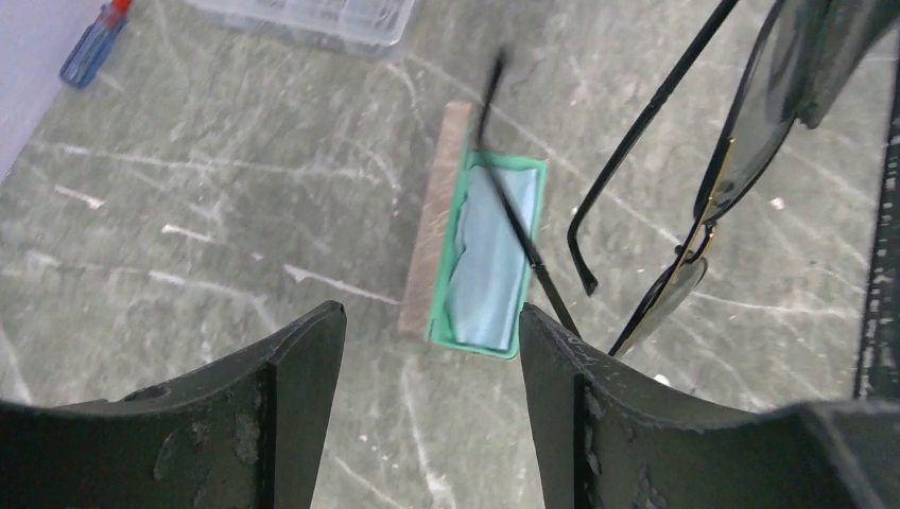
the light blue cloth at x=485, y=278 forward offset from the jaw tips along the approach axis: 5in
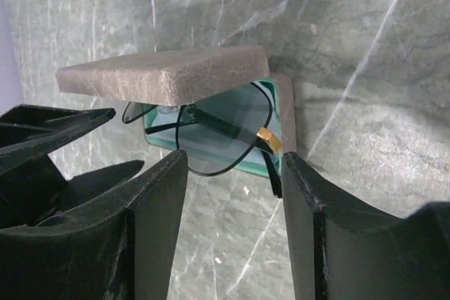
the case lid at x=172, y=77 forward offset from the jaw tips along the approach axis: 1in
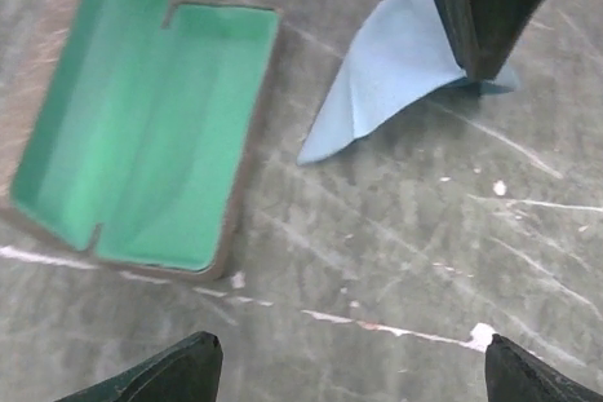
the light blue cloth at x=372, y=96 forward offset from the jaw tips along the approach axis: 6in
